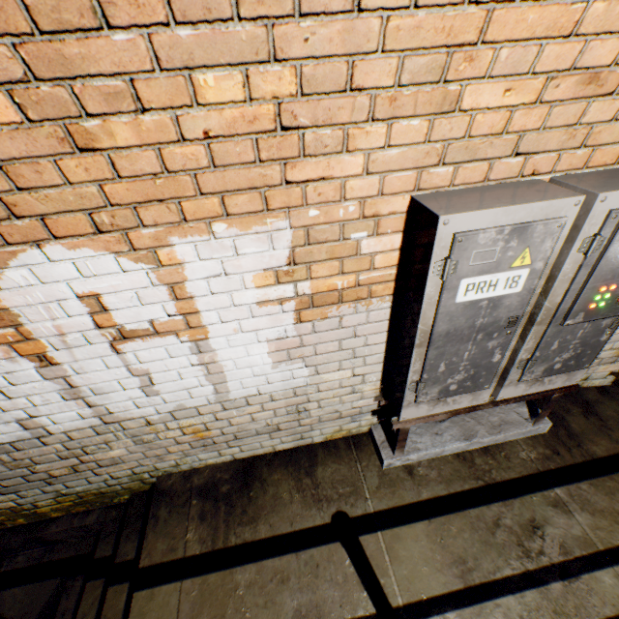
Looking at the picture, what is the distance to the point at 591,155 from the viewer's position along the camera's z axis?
4.34 feet

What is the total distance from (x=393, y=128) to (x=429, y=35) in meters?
0.25

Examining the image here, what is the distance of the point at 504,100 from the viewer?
108 centimetres

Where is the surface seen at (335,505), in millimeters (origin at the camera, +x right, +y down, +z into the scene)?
(176, 1345, 2125)

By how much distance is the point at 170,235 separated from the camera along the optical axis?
1218mm

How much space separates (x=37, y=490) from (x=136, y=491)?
638 mm

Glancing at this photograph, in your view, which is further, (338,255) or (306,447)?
(306,447)

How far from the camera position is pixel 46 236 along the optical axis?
3.71 feet

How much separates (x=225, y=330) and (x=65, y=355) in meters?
0.78

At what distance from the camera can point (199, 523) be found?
209 centimetres

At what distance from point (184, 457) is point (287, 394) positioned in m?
0.97

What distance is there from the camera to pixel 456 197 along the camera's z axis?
1.24 m

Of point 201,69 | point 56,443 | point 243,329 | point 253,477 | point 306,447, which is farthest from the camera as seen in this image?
point 306,447

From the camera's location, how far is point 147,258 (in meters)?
1.27

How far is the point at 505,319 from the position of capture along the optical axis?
1491 mm

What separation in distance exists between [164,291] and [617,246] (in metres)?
1.96

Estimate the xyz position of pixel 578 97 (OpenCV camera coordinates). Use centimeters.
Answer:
(98, -77, 113)

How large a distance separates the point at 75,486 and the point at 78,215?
217cm

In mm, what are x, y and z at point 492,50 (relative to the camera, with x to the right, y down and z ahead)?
(567, -800, 958)

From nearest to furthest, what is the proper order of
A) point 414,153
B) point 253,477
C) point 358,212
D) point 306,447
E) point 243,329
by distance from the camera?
point 414,153
point 358,212
point 243,329
point 253,477
point 306,447

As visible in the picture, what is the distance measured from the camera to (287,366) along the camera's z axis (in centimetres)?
187

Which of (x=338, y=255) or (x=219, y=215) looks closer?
(x=219, y=215)

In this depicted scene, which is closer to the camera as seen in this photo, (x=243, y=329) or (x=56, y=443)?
(x=243, y=329)
